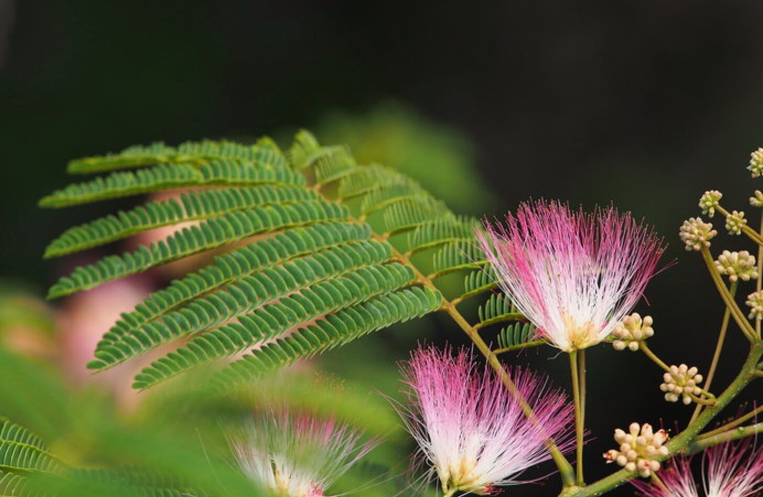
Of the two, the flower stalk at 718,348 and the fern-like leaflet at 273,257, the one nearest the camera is the flower stalk.
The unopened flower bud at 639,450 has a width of 1.4 centimetres.
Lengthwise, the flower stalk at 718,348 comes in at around 3.5 centimetres.
